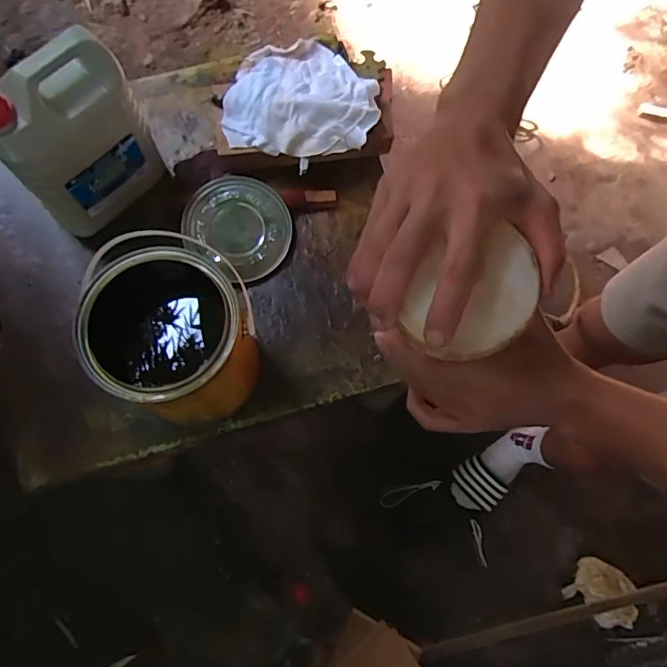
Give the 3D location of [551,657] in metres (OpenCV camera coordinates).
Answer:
(0.467, 0.694, 1.063)

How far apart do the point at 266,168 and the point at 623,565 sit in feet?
3.707

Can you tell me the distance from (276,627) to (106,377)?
2.891 feet

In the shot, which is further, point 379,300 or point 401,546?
point 401,546

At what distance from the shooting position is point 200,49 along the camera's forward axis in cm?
154.8

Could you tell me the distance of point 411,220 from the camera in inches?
11.39

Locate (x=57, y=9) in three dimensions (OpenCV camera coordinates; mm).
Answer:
(-862, -1014, 1554)

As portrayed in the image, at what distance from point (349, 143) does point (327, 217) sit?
11.0 cm

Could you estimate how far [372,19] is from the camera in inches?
62.82

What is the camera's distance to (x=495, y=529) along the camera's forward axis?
1.156 meters

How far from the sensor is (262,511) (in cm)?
115.0

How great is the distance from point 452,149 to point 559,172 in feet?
4.296

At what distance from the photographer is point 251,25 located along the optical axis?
156.2cm

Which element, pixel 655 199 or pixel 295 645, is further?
pixel 655 199

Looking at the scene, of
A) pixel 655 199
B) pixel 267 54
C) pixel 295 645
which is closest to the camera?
pixel 267 54

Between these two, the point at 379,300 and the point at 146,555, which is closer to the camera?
the point at 379,300

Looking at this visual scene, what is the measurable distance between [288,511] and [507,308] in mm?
970

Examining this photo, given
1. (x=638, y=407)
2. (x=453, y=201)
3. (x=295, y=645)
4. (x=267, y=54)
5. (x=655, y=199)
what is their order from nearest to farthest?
1. (x=453, y=201)
2. (x=638, y=407)
3. (x=267, y=54)
4. (x=295, y=645)
5. (x=655, y=199)

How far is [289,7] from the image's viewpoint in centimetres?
158.8

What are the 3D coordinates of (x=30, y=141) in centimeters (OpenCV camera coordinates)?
(-34.7, -22.0, 56.9)

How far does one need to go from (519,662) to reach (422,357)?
101.3 centimetres

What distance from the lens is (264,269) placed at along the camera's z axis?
733 millimetres

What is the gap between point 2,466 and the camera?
1.168 metres
